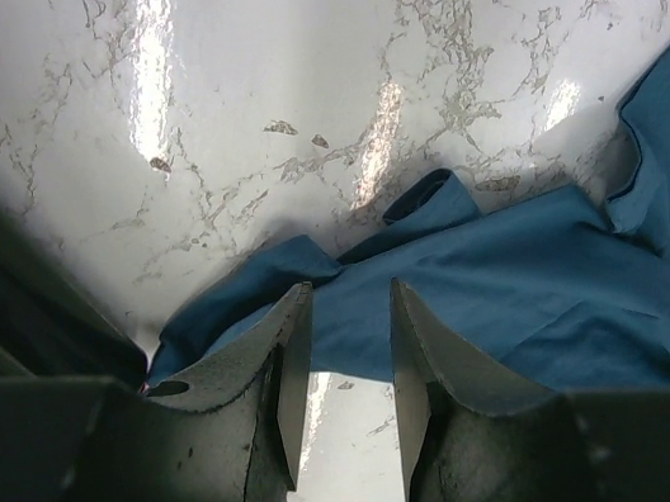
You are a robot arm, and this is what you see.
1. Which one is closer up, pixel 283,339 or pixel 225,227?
pixel 283,339
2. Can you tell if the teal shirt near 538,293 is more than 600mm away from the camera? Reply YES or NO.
NO
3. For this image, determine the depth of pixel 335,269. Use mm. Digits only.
263
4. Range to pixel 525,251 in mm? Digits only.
275
